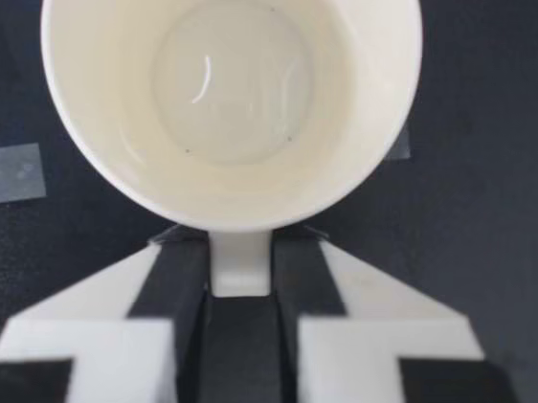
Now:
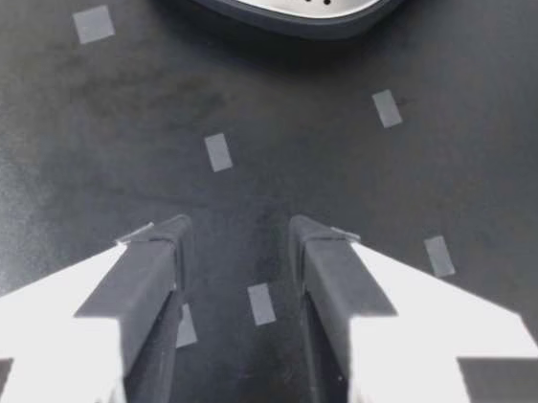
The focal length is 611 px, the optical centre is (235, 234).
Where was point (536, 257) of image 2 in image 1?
[519, 157]
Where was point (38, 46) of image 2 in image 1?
out of view
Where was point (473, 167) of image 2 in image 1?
[473, 13]
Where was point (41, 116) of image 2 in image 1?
out of view
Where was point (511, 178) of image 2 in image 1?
[521, 38]
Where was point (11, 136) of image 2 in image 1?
out of view
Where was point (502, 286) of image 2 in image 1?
[463, 187]
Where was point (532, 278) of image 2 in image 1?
[506, 182]
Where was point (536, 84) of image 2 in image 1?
out of view
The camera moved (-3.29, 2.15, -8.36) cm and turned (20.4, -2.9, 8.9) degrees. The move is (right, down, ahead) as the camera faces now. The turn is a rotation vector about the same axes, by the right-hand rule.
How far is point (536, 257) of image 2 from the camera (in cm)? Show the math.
Match in image 1: (519, 157)
Lens distortion: small
Corrected for the turn = (519, 157) rotated by (-20.4, 2.9, -8.9) degrees = (561, 330)
Disparity in y = 330 − 257 = 73 px
Pixels from centre = 330 − 234 = 96 px
Depth = (focal length × move down − pixels from centre × move ahead) / disparity = (611 × 2.15 − 96 × (-8.36)) / 73 = (1313.65 − (-802.56)) / 73 = 2116.21 / 73 = 29.0 cm
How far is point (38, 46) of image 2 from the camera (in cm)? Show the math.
Match in image 1: out of view, so can't triangulate
Depth by eye ≈ 32.4 cm
